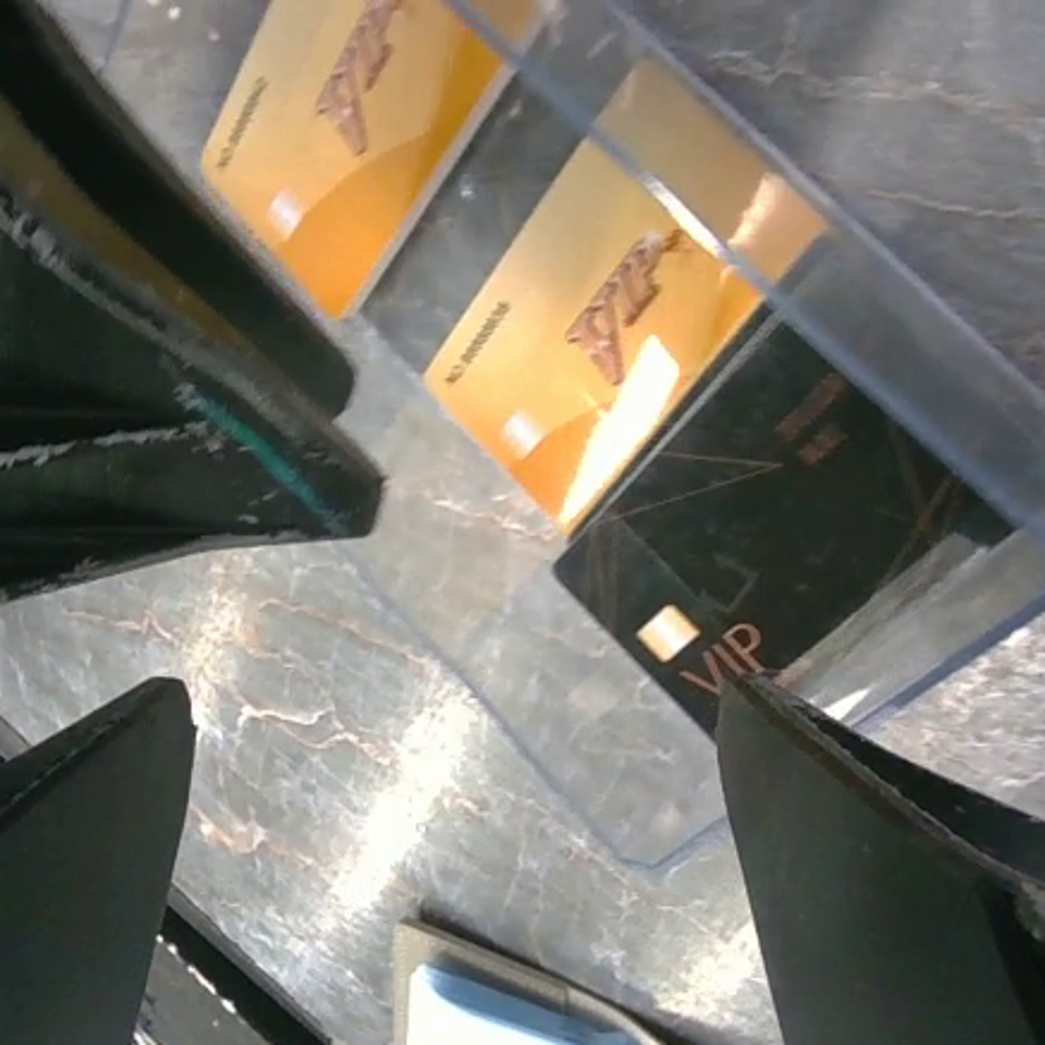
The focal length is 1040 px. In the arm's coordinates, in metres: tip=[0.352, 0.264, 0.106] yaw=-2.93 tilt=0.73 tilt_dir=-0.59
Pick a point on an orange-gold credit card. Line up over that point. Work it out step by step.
Orange-gold credit card: pixel (374, 77)
Where the gripper would land: (657, 542)
Gap right in the image ≈ -0.072 m
Gap up in the image ≈ 0.088 m
Image right, in the arm's axes = (cos(yaw), sin(yaw)) = (cos(-2.93), sin(-2.93)) = (-0.978, -0.210)
Image up, in the arm's axes = (-sin(yaw), cos(yaw)) = (0.210, -0.978)
Move = gap right × image right + gap up × image up = -0.072 × (-0.978, -0.210) + 0.088 × (0.210, -0.978) = (0.089, -0.071) m
Goal = tip + move = (0.352, 0.264) + (0.089, -0.071) = (0.441, 0.193) m
Length of the move = √(0.089² + (-0.071)²) = 0.114 m
Lined up already (within 0.02 m)? 0.114 ≥ 0.02, so no
